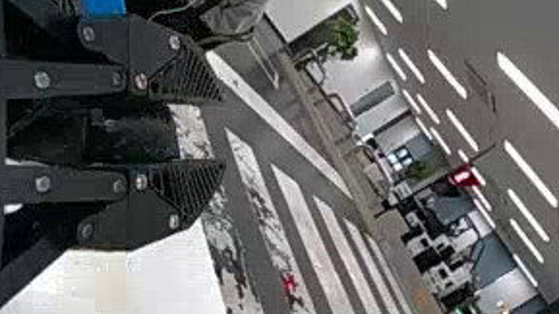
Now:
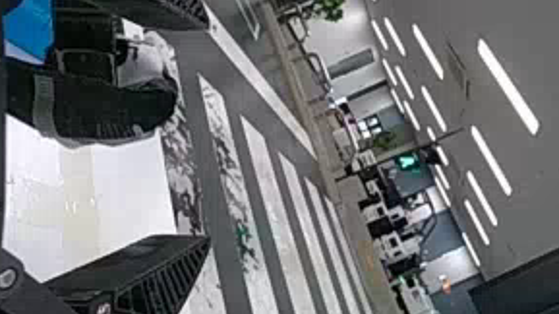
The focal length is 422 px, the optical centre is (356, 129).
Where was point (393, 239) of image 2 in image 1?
[442, 270]
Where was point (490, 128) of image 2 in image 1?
[523, 141]
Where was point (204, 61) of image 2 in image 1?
[229, 116]
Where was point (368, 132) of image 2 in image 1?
[399, 164]
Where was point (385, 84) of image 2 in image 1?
[409, 113]
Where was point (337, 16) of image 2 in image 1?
[352, 55]
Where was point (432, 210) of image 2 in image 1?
[477, 234]
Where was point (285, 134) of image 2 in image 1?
[317, 177]
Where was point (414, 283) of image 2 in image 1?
out of view
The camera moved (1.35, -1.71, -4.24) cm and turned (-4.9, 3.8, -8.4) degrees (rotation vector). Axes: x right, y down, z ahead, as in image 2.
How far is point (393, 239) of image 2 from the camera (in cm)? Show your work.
Match in image 1: (442, 270)
Lens distortion: small
Without the rotation = (442, 270) rotated by (4.9, -3.8, 8.4) degrees = (393, 238)
Shift in y = 238 − 239 = -1 px, too small to triangulate
Depth by eye ≈ 942.6 cm
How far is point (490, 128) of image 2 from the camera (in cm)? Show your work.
Match in image 1: (523, 141)
Lens distortion: small
Without the rotation = (523, 141) rotated by (4.9, -3.8, 8.4) degrees = (491, 127)
Shift in x = 491 − 490 = 1 px, too small to triangulate
Depth by eye ≈ 614.7 cm
